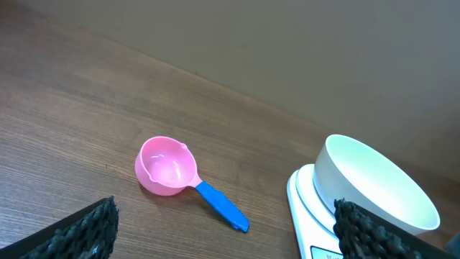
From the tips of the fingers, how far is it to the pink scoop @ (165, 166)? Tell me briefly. The distance from the fingertips to the pink scoop @ (165, 166) is 22.4 centimeters.
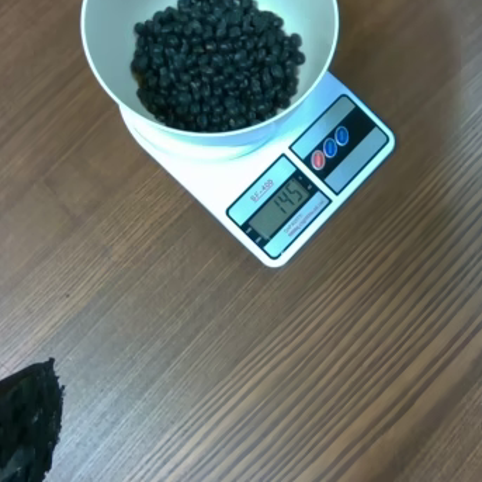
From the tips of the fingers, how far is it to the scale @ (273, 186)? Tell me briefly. The distance from the fingertips to the scale @ (273, 186) is 27.4 centimeters.
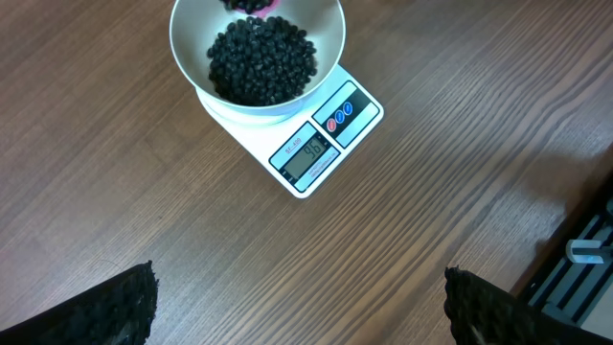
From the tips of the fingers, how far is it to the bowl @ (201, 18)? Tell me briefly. The distance from the fingertips to the bowl @ (201, 18) is 32.2 centimeters.
